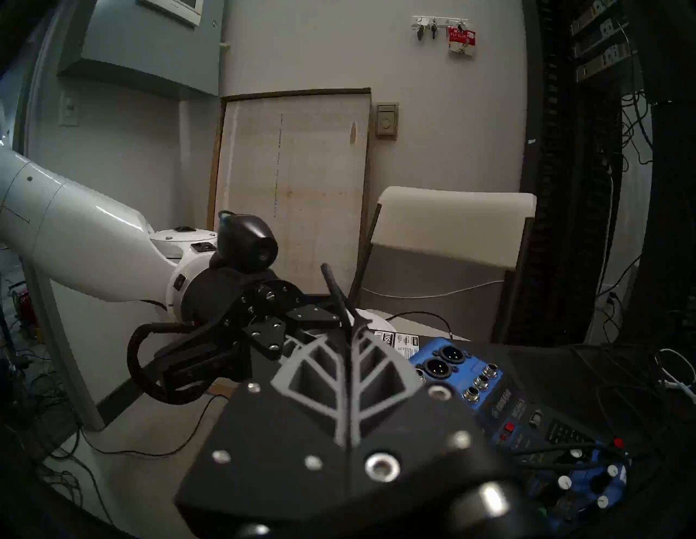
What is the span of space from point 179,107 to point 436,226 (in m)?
1.167

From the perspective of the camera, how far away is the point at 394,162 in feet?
3.401

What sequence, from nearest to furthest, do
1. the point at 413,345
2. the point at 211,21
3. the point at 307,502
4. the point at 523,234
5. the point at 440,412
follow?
the point at 307,502 < the point at 440,412 < the point at 413,345 < the point at 523,234 < the point at 211,21

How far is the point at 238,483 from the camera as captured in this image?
0.151 ft

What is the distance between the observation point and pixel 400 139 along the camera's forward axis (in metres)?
1.008

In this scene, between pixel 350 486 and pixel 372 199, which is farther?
pixel 372 199

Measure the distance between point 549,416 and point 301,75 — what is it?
1257 millimetres

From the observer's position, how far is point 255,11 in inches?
37.21

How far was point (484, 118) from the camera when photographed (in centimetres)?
92.5

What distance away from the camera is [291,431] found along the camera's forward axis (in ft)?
0.198

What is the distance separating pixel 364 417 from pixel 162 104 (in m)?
1.328

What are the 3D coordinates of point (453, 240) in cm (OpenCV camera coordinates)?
(32.4, -6.7, 76.9)

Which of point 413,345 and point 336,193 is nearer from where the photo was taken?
point 413,345

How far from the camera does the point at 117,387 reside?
2.874 feet

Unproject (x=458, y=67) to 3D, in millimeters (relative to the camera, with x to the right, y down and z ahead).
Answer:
(433, -738, 889)

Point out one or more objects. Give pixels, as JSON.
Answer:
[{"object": "thin cable", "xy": [332, 286]}]

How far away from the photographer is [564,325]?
929 mm

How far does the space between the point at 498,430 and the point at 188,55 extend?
127.8 centimetres
